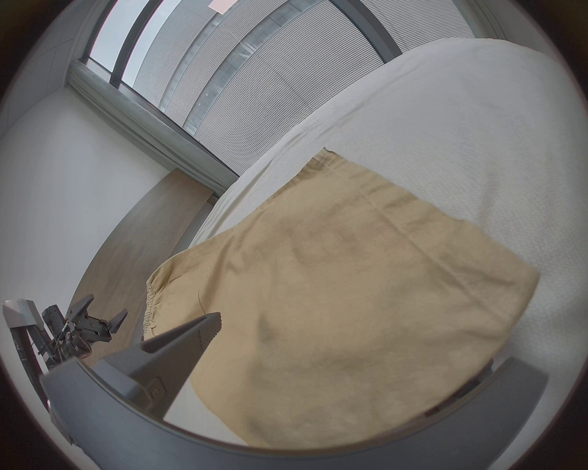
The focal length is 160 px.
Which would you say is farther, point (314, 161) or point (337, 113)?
point (337, 113)

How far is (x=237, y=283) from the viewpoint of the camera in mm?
178

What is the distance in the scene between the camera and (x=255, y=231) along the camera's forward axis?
20.1 cm

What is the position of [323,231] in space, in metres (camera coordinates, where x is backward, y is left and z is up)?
(-0.118, -0.023, 0.004)

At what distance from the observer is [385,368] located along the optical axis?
4.7 cm

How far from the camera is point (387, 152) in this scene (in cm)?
12.4

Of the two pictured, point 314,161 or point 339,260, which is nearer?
point 339,260

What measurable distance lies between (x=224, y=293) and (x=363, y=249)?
17.7 cm

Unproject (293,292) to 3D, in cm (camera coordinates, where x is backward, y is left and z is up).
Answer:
(-10.8, 0.0, -3.9)

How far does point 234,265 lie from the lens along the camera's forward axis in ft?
0.643

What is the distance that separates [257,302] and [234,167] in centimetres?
129.7

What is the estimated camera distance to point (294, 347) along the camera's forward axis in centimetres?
7.7

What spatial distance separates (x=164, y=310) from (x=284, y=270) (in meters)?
0.286

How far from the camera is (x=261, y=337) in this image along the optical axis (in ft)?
0.324

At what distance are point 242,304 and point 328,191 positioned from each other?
0.138 meters

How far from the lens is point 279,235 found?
0.520 ft

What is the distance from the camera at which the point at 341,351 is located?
0.062 meters

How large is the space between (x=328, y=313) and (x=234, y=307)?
10.9 centimetres

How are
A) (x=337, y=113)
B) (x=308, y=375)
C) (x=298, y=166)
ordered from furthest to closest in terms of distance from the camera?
(x=337, y=113)
(x=298, y=166)
(x=308, y=375)

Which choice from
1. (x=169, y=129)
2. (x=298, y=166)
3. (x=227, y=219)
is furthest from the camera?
(x=169, y=129)

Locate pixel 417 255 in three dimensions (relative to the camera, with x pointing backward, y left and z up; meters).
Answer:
(-0.063, -0.058, -0.009)

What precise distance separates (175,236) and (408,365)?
3.870 ft

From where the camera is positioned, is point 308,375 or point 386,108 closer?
point 308,375
